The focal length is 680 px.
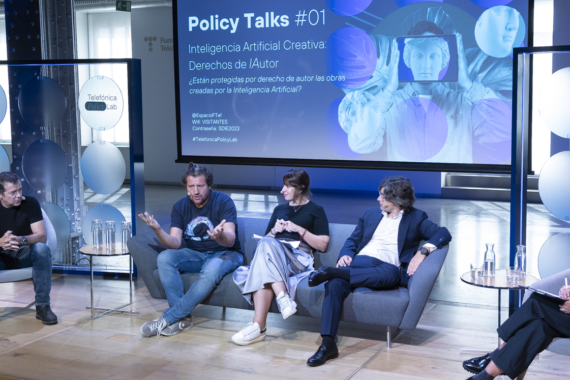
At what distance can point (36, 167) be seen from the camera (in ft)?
20.7

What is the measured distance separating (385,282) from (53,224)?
11.0ft

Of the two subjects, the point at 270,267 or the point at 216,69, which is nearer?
the point at 270,267

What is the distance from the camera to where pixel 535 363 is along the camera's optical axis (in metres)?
4.01

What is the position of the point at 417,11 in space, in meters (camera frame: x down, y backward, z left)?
(-1.47, -5.54, -1.09)

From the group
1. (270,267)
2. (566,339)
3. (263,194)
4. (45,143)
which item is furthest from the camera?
(263,194)

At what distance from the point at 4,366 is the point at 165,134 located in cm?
944

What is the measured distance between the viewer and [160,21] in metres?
13.0

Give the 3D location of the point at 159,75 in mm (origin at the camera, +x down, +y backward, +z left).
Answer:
(-2199, -13256, 2394)

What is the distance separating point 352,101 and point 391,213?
1.63m

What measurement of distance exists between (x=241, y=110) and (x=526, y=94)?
273cm

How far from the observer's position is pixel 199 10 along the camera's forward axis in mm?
6435

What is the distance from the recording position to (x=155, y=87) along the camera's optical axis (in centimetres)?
1334

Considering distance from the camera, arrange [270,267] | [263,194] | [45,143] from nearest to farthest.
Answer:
1. [270,267]
2. [45,143]
3. [263,194]

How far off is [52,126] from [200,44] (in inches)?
61.2

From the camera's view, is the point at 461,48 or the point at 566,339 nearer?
the point at 566,339

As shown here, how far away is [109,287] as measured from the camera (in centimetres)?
596

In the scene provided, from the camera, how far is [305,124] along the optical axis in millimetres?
6091

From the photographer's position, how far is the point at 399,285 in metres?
4.30

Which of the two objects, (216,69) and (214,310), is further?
(216,69)

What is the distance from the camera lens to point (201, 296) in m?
4.59

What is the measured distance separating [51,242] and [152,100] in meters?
8.43

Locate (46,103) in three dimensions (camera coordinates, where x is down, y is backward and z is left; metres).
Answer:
(-0.78, -6.32, 2.15)
